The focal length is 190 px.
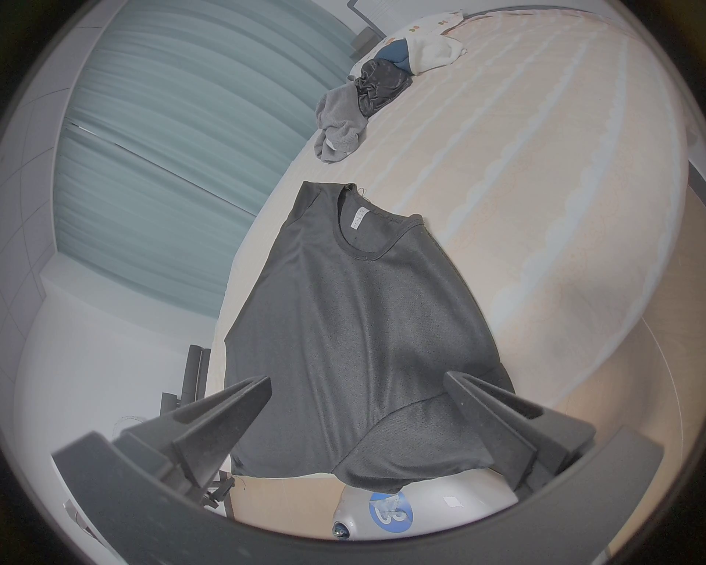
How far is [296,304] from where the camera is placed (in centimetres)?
29.1

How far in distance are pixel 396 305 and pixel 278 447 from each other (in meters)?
0.257

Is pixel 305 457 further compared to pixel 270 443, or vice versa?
pixel 270 443

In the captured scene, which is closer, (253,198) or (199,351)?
(253,198)

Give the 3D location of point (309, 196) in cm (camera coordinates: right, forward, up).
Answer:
(-9.9, 41.7, 20.1)

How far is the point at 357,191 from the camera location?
0.946ft

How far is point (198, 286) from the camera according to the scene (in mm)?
1903

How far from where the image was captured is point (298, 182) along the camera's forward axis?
64.6cm

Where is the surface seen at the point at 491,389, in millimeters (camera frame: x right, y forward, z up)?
(59, 64, -46)

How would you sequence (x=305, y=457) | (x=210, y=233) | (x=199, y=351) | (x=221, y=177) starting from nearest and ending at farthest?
1. (x=305, y=457)
2. (x=221, y=177)
3. (x=210, y=233)
4. (x=199, y=351)

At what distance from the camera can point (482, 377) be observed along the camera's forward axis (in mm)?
94

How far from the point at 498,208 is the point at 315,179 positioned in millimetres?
486

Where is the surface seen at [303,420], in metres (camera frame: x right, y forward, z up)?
(-0.058, 0.191, -0.162)

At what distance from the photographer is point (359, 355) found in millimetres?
172

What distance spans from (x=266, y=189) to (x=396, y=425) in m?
1.744

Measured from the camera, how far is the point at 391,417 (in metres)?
0.121

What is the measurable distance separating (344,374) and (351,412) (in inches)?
1.44

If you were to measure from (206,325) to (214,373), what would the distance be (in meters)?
2.038

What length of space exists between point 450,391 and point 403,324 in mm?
70

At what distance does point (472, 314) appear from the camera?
0.369 feet

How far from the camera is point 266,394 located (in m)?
0.086

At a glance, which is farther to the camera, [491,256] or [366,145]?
[366,145]

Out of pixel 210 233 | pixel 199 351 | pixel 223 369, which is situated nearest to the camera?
pixel 223 369
